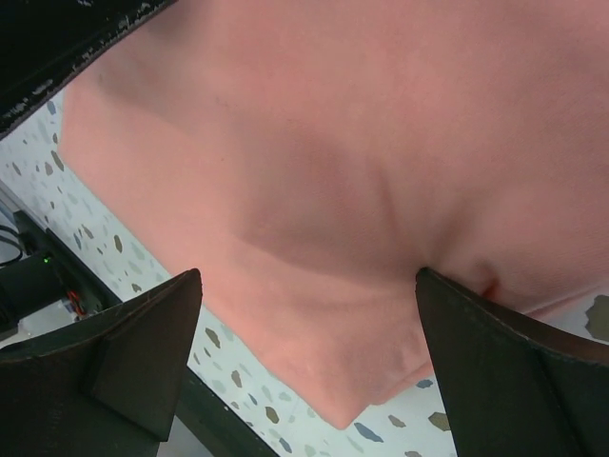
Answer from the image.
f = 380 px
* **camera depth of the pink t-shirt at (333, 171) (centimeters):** 14.6
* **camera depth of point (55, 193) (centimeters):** 38.5
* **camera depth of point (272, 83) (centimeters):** 14.2
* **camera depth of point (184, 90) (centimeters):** 16.4
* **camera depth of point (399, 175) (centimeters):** 13.4
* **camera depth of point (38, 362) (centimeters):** 6.2
